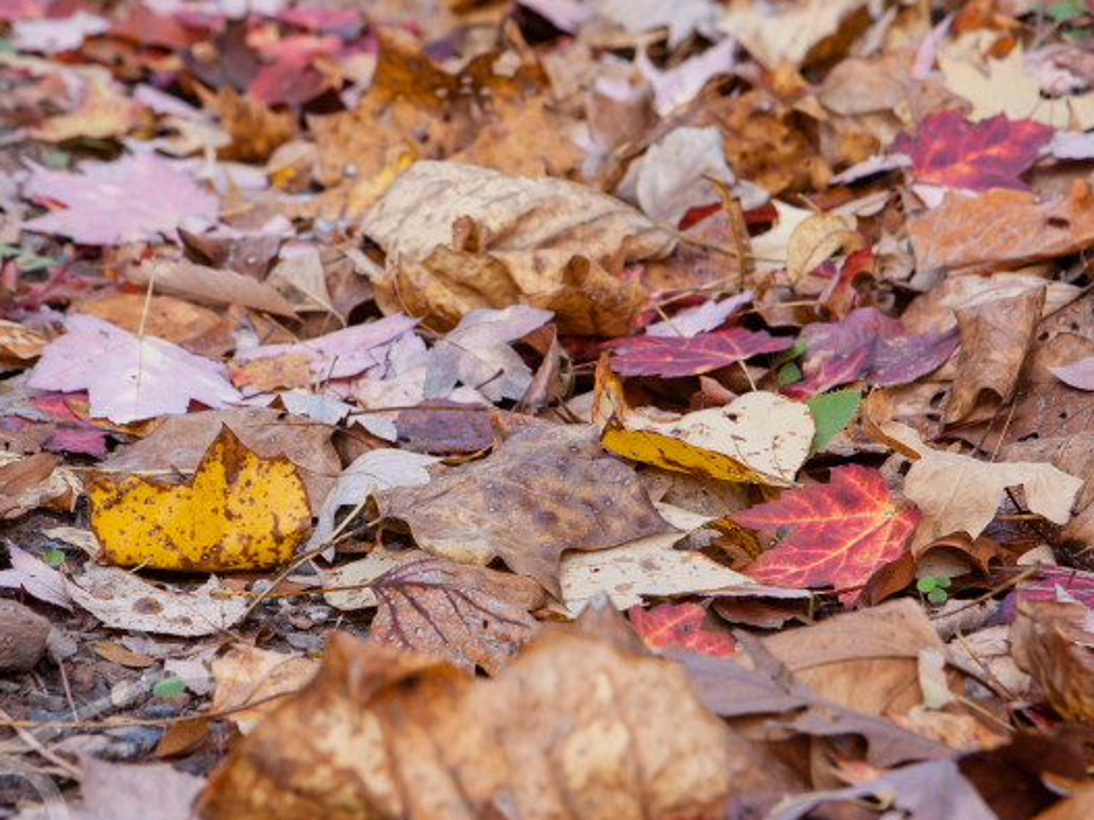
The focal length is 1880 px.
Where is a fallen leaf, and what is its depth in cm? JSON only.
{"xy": [480, 760], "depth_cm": 51.0}
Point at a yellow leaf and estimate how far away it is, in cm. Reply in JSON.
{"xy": [202, 513], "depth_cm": 68.1}
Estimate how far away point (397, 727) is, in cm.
50.7
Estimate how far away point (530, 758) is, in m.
0.510
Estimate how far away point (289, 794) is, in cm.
50.3
